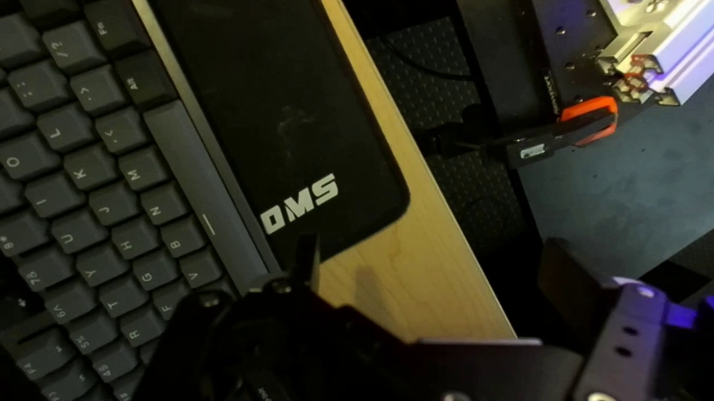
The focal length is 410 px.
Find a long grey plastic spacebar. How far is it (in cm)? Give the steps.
Pixel: (177, 138)
Edges: (161, 106), (250, 282)
Span in the image = √((250 − 161)² + (282 − 106)²) = 197 px
Real span ≈ 9.7 cm
Distance from the camera = focal length × real span / span in the image = 410 × 9.7 / 197 = 20.2 cm
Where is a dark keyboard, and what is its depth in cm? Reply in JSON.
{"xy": [125, 237], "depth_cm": 19.0}
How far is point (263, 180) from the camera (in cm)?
22.7
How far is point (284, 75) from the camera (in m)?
0.216
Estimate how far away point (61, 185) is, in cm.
17.7
